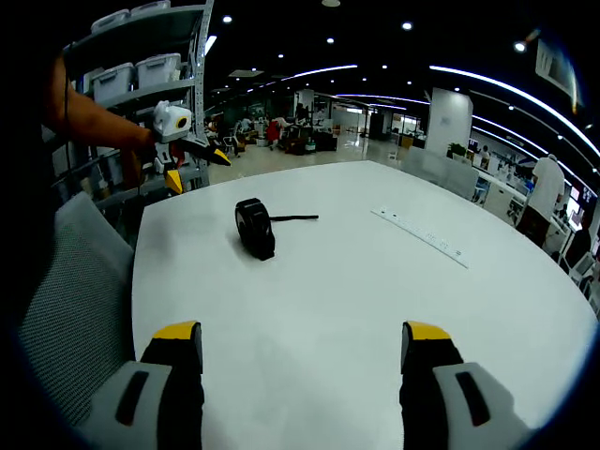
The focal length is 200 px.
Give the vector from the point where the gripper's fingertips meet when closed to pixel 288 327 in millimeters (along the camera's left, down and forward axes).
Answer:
(21, 60, 104)

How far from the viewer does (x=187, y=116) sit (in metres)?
0.29

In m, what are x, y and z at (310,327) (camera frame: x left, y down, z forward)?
(-0.011, 0.122, 0.231)

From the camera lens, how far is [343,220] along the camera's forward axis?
1.512 ft

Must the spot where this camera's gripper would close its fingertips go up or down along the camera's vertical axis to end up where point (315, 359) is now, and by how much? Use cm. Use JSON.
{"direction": "down", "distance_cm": 8.5}

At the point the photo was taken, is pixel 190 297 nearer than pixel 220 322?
No

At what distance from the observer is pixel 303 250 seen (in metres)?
0.36

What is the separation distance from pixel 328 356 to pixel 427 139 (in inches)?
236.45

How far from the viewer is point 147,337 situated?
18.1 centimetres

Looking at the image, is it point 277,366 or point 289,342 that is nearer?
point 277,366

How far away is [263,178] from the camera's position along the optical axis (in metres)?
0.72

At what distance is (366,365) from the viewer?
0.603ft

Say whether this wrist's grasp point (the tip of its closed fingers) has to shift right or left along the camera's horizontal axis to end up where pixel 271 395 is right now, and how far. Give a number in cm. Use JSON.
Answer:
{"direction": "left", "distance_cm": 3.6}

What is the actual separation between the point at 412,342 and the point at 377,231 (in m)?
0.37

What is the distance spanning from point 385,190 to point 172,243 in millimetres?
683

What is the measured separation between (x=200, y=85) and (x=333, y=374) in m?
1.24

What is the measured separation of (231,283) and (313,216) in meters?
0.24

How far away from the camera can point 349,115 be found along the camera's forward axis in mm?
5192

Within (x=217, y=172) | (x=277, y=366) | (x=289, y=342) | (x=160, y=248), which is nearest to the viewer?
(x=277, y=366)

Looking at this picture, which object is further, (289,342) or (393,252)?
(393,252)

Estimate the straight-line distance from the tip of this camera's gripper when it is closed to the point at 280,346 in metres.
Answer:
0.11

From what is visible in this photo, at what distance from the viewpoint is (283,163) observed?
3795 mm

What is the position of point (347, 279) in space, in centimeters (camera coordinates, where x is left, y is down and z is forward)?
(-7.2, 7.7, 30.3)

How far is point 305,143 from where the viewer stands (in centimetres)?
451.6

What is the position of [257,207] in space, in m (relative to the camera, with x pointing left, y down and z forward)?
(0.074, -0.040, 0.321)

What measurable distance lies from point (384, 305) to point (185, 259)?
1.155ft

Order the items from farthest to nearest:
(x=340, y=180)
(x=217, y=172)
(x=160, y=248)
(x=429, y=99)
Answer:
(x=429, y=99), (x=217, y=172), (x=340, y=180), (x=160, y=248)
